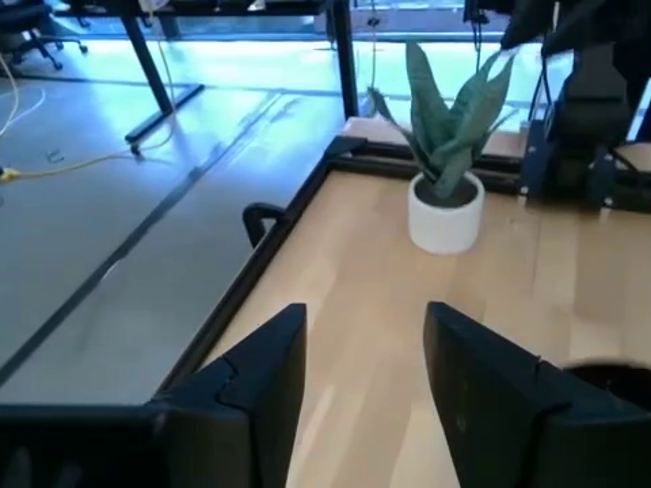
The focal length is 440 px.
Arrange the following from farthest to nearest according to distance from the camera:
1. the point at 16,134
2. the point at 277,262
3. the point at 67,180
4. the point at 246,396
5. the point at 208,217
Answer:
the point at 16,134 → the point at 67,180 → the point at 208,217 → the point at 277,262 → the point at 246,396

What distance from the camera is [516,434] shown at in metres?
0.063

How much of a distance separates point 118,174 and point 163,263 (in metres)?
0.924

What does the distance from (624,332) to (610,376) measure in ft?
0.201

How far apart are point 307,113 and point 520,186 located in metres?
2.328

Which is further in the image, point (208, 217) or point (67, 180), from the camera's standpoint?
point (67, 180)

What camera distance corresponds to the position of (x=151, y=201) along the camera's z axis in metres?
2.344

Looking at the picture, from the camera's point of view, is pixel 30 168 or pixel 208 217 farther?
pixel 30 168

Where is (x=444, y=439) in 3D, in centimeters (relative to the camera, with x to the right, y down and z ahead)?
(11.5, 19.0, 42.0)

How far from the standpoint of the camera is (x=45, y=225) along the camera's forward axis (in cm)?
229.9

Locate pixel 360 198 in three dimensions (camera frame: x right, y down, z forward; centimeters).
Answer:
(5.5, -7.3, 70.5)

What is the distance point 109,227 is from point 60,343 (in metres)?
0.702

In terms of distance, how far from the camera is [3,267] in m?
2.092

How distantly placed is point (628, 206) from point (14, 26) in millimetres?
4665

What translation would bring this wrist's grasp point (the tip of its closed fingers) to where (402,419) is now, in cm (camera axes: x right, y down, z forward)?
(6.7, 15.8, 33.2)

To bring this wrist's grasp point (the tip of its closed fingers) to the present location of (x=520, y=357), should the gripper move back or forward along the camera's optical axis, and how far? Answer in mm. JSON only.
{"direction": "back", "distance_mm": 34}

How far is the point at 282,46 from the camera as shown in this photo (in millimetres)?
3638

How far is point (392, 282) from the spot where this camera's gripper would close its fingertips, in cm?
47.0

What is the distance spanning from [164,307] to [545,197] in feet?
5.025

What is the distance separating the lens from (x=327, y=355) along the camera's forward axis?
0.504 meters

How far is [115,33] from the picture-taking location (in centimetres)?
407.5

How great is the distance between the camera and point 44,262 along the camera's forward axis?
208.7cm

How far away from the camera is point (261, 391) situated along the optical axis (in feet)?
0.210

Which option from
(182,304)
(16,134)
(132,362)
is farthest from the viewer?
(16,134)

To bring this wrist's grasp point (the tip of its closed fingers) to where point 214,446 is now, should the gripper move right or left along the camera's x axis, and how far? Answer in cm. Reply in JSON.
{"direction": "left", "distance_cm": 2.2}

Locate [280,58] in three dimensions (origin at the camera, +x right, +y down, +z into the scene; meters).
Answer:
(-0.358, -1.459, 3.468)

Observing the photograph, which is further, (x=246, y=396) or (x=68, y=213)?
(x=68, y=213)
